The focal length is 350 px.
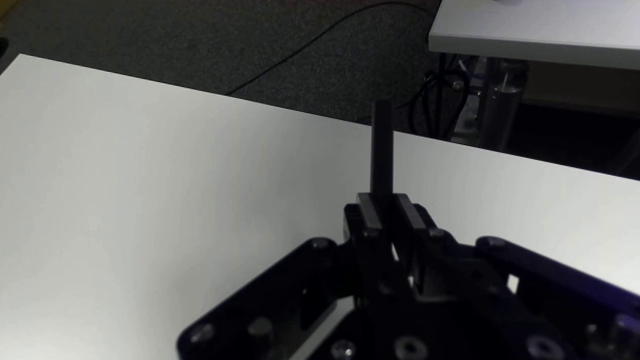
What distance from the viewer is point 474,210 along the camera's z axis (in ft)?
0.97

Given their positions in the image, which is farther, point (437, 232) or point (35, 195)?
point (35, 195)

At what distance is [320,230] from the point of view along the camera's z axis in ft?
1.08

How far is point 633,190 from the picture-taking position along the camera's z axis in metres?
0.27

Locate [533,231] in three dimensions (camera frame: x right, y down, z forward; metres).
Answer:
(0.168, 0.040, 0.277)

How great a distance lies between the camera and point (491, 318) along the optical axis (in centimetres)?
7.9

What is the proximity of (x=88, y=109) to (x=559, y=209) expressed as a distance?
61.0 centimetres

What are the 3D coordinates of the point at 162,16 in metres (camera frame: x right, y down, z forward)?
(-0.942, -0.975, 2.070)

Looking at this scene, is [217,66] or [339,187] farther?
[217,66]

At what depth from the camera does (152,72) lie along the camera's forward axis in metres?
1.85

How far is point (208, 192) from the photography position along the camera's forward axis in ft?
1.27

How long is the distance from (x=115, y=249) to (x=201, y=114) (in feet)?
0.62

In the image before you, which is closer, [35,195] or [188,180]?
[188,180]

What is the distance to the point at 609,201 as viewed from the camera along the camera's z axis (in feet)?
0.89

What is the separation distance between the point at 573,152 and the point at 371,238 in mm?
687

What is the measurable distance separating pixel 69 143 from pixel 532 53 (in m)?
0.60

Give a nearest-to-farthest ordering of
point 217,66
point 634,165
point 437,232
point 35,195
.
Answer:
point 437,232 → point 35,195 → point 634,165 → point 217,66

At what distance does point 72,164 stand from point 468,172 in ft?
1.65

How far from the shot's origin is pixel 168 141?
1.460ft

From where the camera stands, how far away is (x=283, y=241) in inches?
13.22

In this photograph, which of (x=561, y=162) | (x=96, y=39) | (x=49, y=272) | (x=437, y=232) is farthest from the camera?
(x=96, y=39)

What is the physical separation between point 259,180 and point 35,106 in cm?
46.5

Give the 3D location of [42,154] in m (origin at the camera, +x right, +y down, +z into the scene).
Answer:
(-0.407, -0.037, 0.507)
